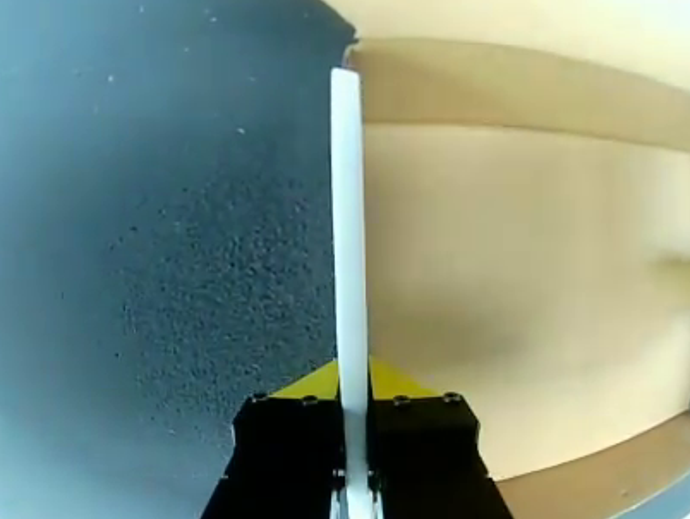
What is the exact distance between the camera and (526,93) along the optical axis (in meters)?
0.10

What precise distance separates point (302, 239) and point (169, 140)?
58 mm

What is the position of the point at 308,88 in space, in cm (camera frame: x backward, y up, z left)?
(-10.5, 5.4, 1.2)

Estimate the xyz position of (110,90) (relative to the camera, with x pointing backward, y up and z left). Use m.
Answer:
(-0.106, 0.063, 0.091)

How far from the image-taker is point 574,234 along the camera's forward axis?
110 mm

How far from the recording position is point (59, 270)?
0.378ft

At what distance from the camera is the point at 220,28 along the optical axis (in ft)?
0.34

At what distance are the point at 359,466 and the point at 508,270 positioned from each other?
77 mm

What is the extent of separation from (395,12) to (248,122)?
0.06 metres

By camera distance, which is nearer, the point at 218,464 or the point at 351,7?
the point at 351,7

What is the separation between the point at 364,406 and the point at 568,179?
101mm

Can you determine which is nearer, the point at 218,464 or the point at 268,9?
the point at 268,9

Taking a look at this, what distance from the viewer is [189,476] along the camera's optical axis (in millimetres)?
125

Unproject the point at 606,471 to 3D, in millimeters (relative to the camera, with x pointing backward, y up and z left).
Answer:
(-118, -107, -125)

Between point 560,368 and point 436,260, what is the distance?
2.68 inches

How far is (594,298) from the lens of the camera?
0.370ft

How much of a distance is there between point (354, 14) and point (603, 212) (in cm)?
11.4

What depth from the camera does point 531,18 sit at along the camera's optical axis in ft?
0.32

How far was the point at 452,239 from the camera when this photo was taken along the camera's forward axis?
0.11 metres

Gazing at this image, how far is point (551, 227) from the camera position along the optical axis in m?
0.11
